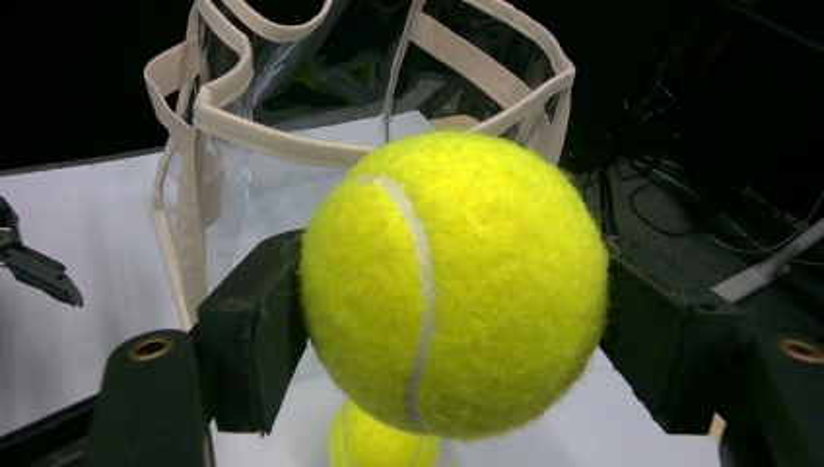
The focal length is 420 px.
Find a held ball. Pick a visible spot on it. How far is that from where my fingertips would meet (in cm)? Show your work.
Where the fingertips would meet: pixel (444, 265), depth ≈ 11.2 cm
Held ball: pixel (451, 283), depth ≈ 5.6 cm
Forward = object depth - fingertip depth = 5.6 - 11.2 = -5.6 cm
Right of the fingertips ≈ -0.4 cm
Down from the fingertips ≈ -0.2 cm
Distance = √(forward² + right² + down²) = √((-5.6)² + (-0.4)² + (-0.2)²) = 5.6 cm
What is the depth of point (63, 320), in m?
0.30
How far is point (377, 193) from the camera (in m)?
0.06
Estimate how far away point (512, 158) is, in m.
0.07
